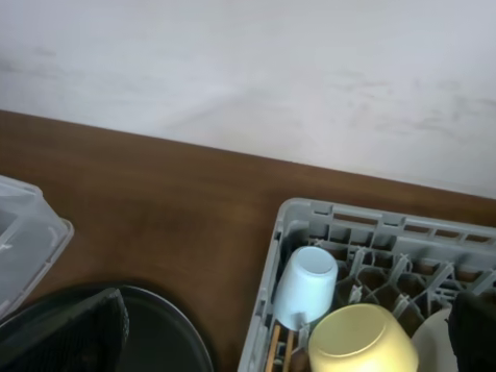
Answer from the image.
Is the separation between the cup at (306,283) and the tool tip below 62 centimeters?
yep
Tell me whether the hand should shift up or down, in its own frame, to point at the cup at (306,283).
down
